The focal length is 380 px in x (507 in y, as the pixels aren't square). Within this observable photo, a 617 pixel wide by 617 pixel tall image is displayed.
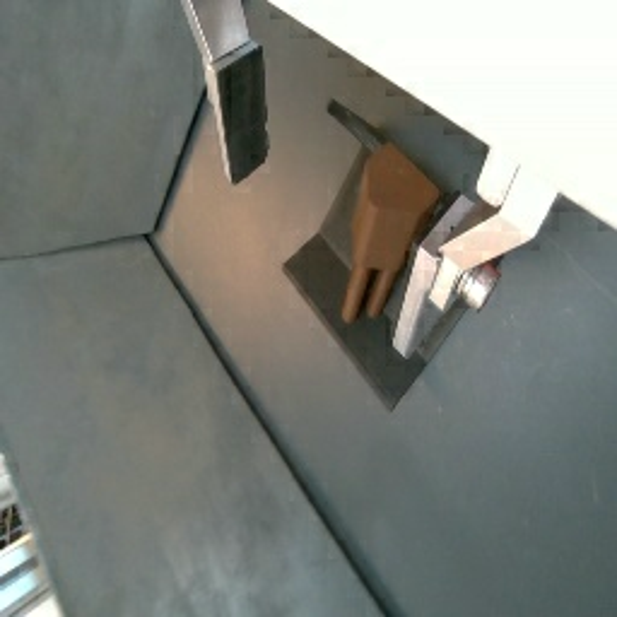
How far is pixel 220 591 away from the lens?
0.319m

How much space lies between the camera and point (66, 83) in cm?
36.1

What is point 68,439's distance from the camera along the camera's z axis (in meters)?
0.363

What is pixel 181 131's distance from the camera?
38.7 centimetres

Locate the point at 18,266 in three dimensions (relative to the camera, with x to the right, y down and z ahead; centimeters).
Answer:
(-32.9, -3.7, 43.2)

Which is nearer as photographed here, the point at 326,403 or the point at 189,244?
the point at 326,403

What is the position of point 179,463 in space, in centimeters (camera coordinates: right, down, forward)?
(-11.5, 11.1, 35.4)

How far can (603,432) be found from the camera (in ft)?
0.765

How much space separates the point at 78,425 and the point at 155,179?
205 mm

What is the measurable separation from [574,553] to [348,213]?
0.775 feet

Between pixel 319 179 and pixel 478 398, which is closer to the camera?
pixel 478 398

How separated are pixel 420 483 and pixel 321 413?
3.69 inches

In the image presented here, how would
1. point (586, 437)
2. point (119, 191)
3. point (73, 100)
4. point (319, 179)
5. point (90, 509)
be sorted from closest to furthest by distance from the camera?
point (586, 437) → point (319, 179) → point (90, 509) → point (73, 100) → point (119, 191)

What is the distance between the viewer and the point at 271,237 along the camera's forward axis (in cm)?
35.2

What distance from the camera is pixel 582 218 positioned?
0.752ft

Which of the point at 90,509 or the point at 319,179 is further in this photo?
the point at 90,509

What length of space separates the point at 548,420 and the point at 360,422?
137mm

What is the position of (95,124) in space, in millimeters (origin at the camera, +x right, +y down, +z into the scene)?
(-209, -140, 378)

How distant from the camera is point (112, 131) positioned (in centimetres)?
38.1

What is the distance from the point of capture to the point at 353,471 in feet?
1.081

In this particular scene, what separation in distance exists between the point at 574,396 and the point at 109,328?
0.416m

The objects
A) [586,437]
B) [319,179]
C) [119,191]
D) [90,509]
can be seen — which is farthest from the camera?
[119,191]
